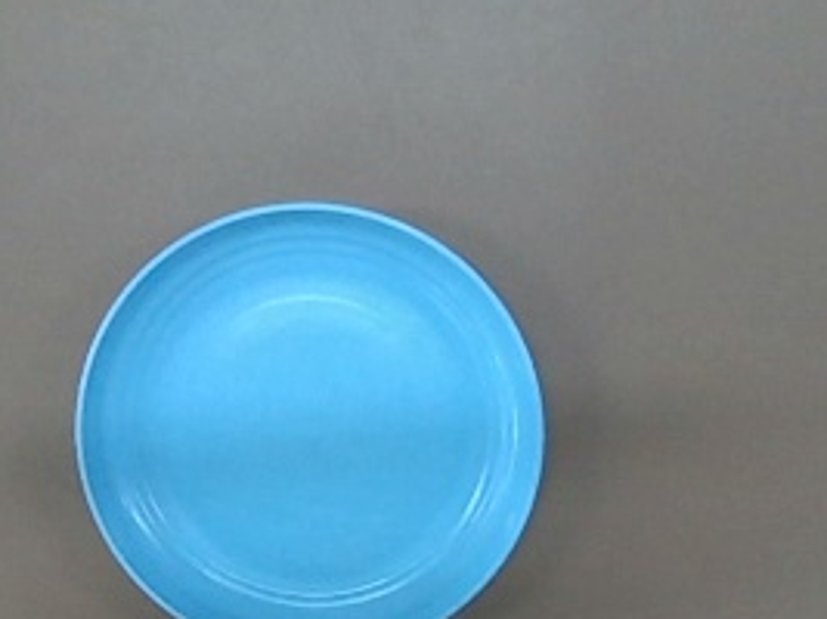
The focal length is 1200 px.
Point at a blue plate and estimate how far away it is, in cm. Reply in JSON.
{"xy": [311, 394], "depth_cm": 51.7}
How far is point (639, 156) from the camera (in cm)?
49.8
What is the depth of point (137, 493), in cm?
52.0
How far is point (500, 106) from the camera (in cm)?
49.4
